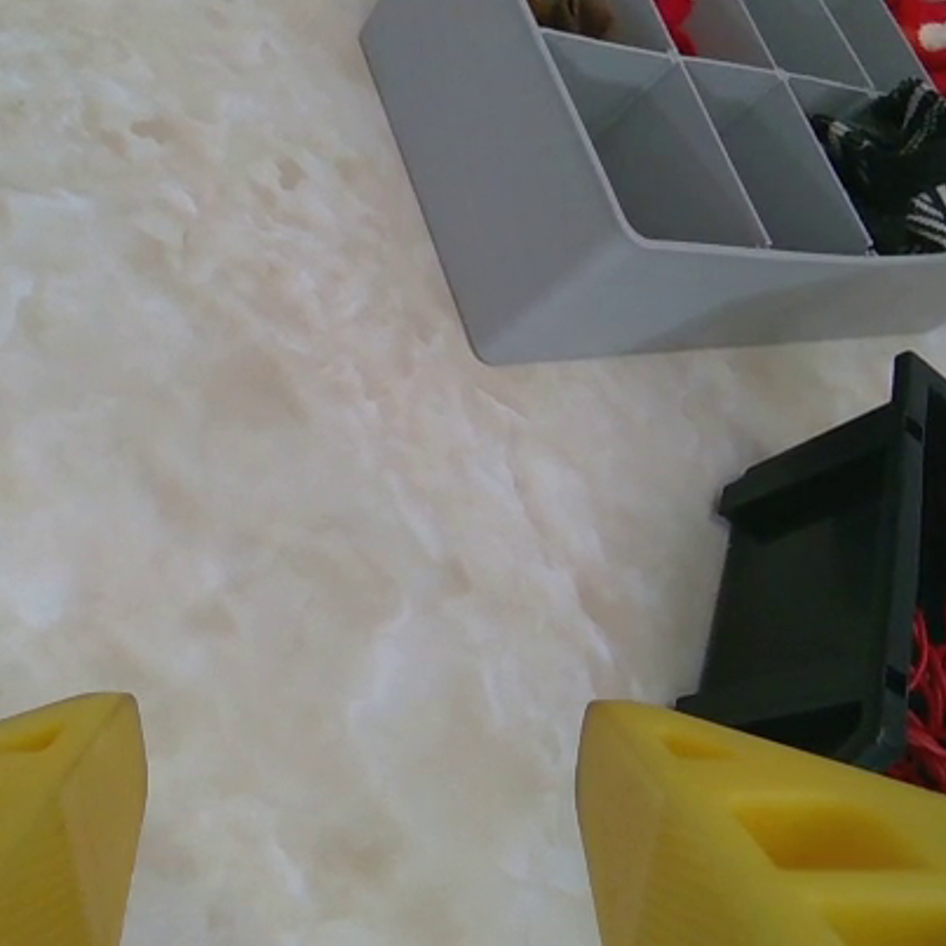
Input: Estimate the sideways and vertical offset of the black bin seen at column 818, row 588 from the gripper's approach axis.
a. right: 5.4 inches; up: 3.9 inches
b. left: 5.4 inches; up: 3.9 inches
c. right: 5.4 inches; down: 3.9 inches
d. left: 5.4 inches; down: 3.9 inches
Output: c.
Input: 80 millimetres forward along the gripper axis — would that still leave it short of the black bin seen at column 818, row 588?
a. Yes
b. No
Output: a.
